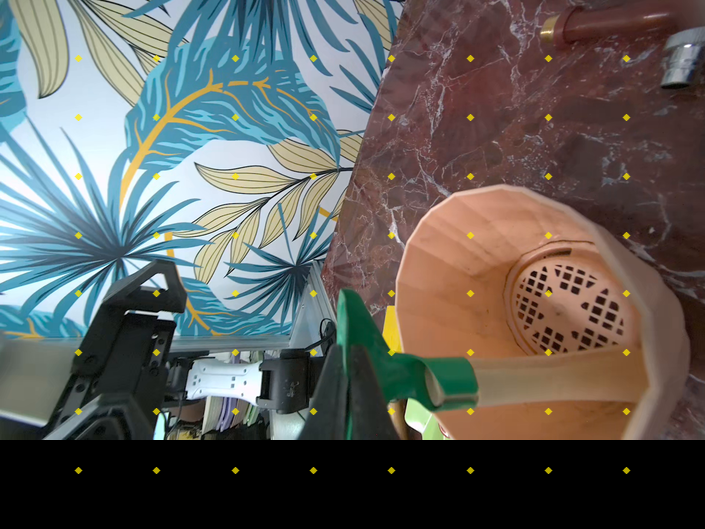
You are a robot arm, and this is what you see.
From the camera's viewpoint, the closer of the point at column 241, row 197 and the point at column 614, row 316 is the point at column 614, row 316.
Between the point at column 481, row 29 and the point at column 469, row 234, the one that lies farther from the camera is the point at column 481, row 29.
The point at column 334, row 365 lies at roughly 8.0 cm from the camera.
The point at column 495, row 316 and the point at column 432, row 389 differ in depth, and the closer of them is the point at column 432, row 389.
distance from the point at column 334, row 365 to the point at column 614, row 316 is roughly 19.4 cm
